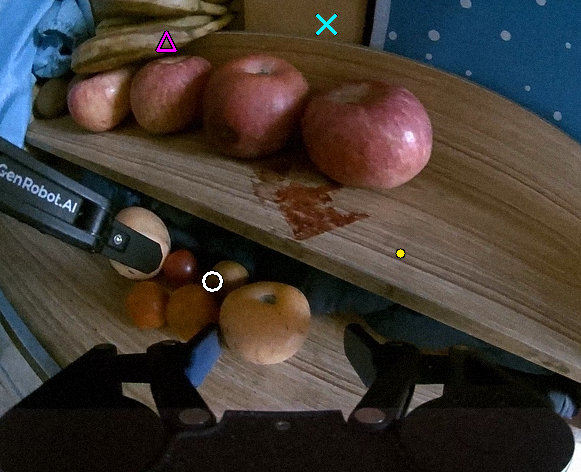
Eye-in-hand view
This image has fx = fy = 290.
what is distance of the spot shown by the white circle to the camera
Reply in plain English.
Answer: Its depth is about 168 mm.
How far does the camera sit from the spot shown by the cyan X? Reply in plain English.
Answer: I'd say 164 mm.
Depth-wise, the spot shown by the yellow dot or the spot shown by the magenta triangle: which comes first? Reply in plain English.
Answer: The spot shown by the yellow dot is nearer.
